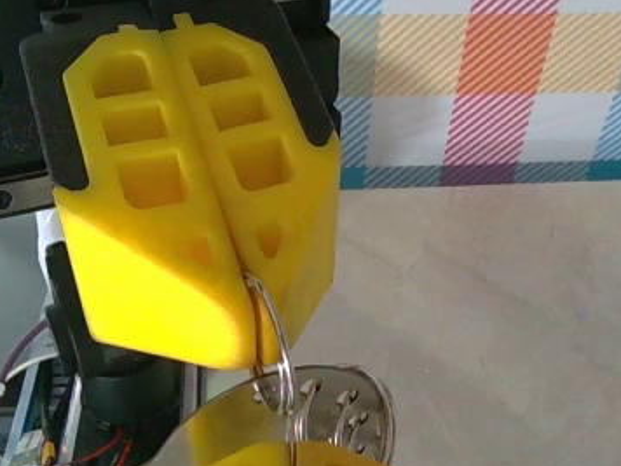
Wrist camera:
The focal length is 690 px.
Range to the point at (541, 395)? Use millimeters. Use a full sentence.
From where the picture was taken, the point at (541, 395) is about 511 mm away.

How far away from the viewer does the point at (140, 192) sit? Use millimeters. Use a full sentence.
From the lens, the point at (140, 192) is about 113 mm away.

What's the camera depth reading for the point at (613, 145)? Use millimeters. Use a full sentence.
The distance between the lens and the point at (613, 145) is 782 mm.

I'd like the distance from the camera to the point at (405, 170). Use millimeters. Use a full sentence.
The distance between the lens and the point at (405, 170) is 770 mm.

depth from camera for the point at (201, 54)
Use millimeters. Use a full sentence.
The point at (201, 54) has a depth from the camera of 127 mm.

